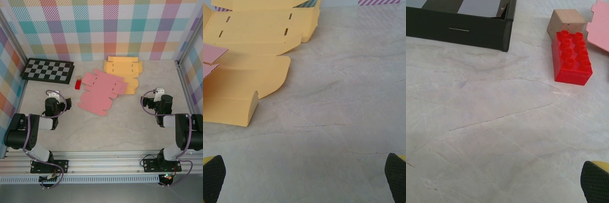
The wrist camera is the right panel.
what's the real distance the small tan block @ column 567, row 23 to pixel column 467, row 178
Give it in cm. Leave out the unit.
19.8
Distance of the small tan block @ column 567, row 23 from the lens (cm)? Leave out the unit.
23.2
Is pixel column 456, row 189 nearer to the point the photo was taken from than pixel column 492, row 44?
yes
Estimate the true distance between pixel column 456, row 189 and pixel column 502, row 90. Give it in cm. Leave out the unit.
10.0
